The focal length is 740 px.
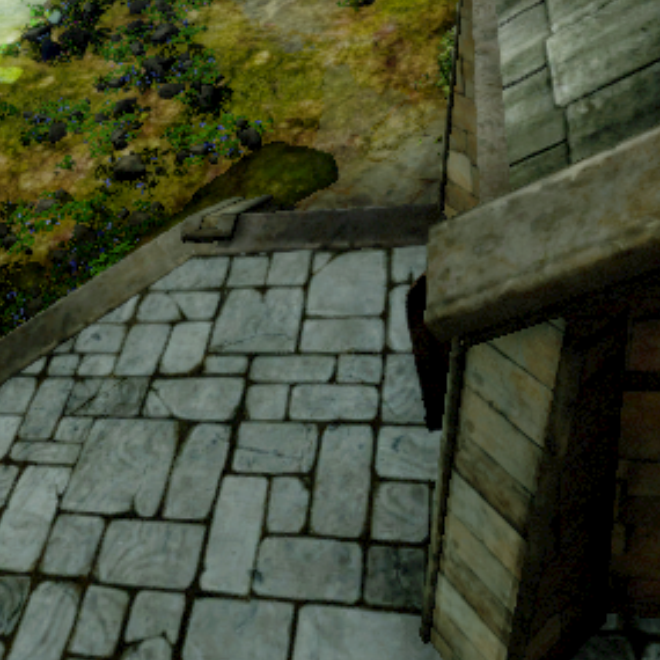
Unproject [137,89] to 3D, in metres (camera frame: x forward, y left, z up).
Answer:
(14.62, 4.03, 5.04)

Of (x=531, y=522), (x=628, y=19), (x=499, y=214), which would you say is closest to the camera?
(x=499, y=214)

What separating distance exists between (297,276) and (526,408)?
543cm

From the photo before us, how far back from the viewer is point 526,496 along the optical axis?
429 cm

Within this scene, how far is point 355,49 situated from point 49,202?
6.47 meters

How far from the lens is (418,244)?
29.4ft

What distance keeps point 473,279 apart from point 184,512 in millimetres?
5058

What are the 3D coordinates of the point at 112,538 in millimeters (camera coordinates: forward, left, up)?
(7475, 2117, -1934)

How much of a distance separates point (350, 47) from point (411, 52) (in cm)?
141

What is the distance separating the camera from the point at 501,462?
433 cm

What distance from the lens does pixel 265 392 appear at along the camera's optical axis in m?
8.14

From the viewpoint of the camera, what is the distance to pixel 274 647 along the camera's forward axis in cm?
664

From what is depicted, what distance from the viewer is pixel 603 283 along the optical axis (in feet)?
9.85

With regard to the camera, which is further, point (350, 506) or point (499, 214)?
point (350, 506)

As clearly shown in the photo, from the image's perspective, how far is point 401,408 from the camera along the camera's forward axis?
772cm

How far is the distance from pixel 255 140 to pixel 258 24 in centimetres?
448

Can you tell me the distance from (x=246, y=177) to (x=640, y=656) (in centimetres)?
834

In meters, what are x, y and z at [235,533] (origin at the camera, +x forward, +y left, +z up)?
(7.27, 0.91, -1.81)

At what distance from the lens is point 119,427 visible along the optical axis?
823cm

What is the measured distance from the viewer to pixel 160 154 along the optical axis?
42.3 ft

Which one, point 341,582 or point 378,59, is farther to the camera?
point 378,59

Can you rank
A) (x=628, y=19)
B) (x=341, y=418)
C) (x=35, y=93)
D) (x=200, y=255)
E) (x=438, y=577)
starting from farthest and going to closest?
1. (x=35, y=93)
2. (x=200, y=255)
3. (x=341, y=418)
4. (x=438, y=577)
5. (x=628, y=19)
